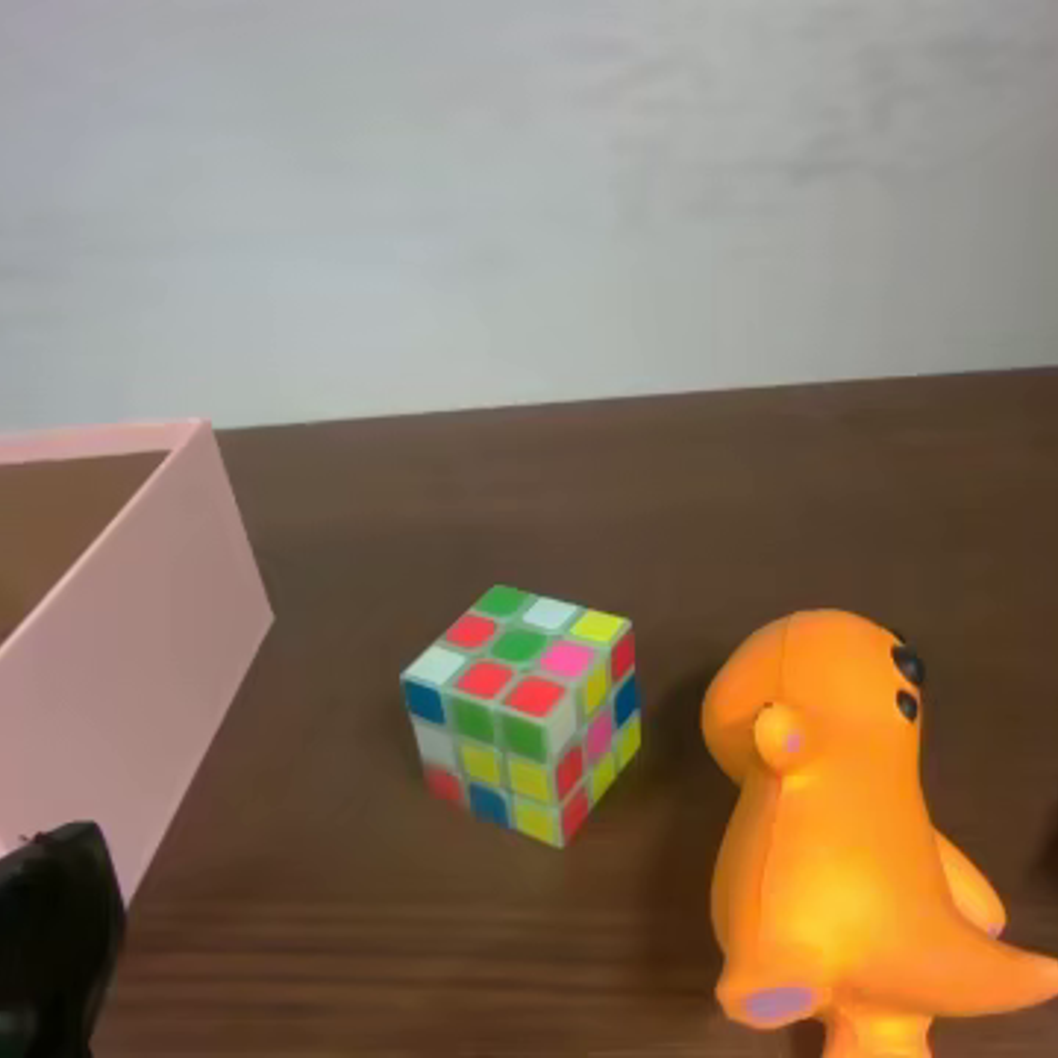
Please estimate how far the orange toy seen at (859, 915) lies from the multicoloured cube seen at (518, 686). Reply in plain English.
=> As the crow flies, the orange toy seen at (859, 915) to the multicoloured cube seen at (518, 686) is 12.1 centimetres.
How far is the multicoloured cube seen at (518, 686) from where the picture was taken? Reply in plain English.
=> From where the picture was taken, the multicoloured cube seen at (518, 686) is about 29.8 centimetres away.
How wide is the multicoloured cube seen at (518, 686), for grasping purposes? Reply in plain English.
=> The breadth of the multicoloured cube seen at (518, 686) is about 8.5 centimetres.
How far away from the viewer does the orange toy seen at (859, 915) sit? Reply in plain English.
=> The range from the camera to the orange toy seen at (859, 915) is 22.0 centimetres.
